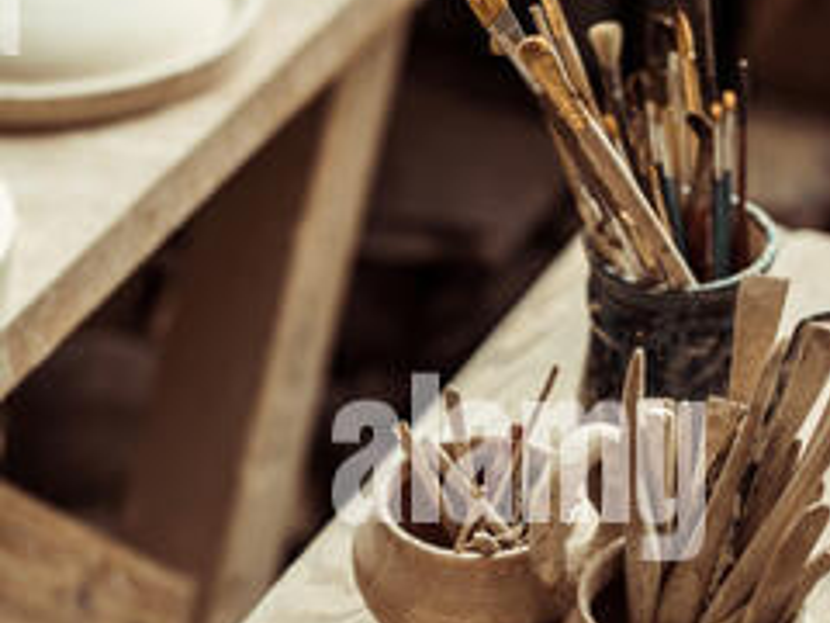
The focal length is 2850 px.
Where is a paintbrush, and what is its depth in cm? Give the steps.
Location: (606, 167)
Endpoints: (527, 39), (683, 285)
Apparent size = √((683 − 527)² + (285 − 39)²) = 291 px
Real size ≈ 13.0 cm
Distance = focal length × real size / apparent size = 2850 × 13.0 / 291 = 127.3 cm
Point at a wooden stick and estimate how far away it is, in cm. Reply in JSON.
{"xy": [714, 534], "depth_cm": 117.8}
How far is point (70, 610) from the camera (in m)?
1.822
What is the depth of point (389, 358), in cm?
253.8
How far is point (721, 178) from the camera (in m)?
1.335
